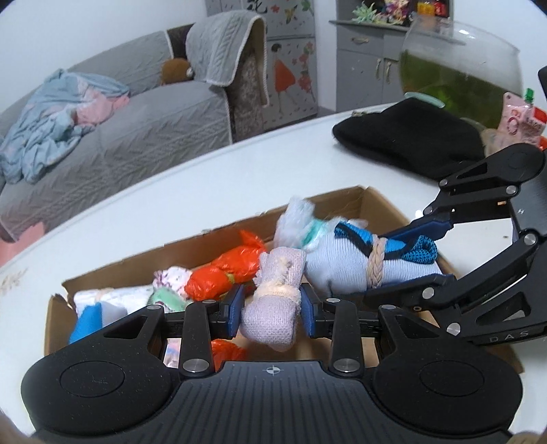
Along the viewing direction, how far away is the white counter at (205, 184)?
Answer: About 335 mm.
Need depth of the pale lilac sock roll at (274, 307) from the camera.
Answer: About 128 mm.
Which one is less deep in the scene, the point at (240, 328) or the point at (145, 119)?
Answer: The point at (240, 328).
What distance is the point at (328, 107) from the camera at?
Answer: About 1465 mm.
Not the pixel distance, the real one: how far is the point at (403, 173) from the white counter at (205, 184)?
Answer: About 277 mm.
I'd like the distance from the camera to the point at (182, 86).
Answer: About 1042 mm.
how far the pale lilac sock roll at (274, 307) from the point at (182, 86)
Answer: About 1252 mm.
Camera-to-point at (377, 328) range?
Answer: About 94 mm.
